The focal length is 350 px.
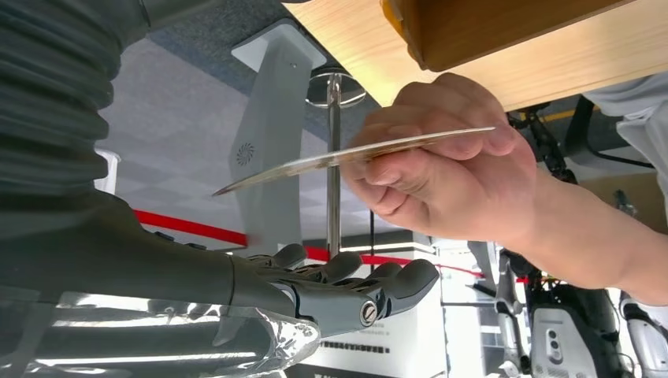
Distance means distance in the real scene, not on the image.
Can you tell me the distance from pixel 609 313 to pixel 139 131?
2607 millimetres

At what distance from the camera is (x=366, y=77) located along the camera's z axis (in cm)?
44.5

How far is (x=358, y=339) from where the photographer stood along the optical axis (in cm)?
464.2

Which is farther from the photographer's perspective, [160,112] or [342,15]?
[160,112]

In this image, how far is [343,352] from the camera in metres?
4.740

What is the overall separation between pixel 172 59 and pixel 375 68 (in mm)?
1433

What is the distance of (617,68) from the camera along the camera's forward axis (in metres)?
0.430

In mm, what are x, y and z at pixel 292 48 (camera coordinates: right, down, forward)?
(-172, -570, 1440)

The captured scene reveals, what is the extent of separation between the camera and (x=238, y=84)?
5.732 ft

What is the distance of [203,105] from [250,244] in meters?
1.059

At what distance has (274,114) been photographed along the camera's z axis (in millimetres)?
1304

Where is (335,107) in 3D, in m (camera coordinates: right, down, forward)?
(0.004, -0.382, 1.686)

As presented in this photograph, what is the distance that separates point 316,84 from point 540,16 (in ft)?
5.314

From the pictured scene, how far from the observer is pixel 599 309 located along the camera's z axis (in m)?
1.376

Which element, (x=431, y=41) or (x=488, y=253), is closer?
(x=431, y=41)

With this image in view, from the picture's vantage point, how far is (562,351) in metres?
1.384

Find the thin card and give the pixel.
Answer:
[346,157]

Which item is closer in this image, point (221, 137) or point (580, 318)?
point (580, 318)
